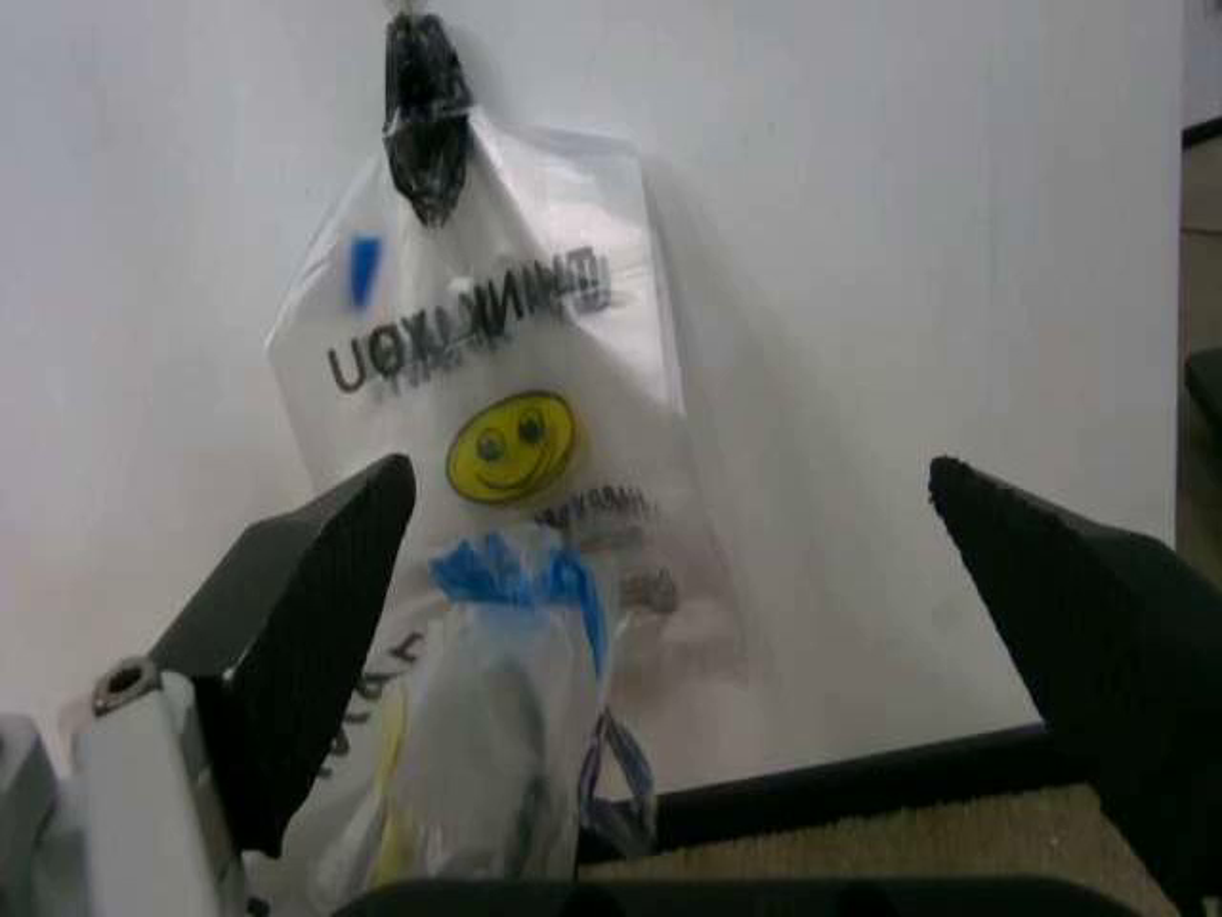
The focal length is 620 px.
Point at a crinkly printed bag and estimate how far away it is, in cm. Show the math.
Pixel: (472, 325)
Edges: (283, 397), (668, 317)
Span in pixels = sqrt((668 - 283)^2 + (397 - 317)^2) = 393 px
Physical span ≈ 30.8 cm
Depth = focal length * physical span / span in pixels = 620 * 30.8 / 393 = 48.6 cm
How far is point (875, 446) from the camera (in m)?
0.500
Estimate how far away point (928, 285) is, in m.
0.465
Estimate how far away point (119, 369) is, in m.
0.576
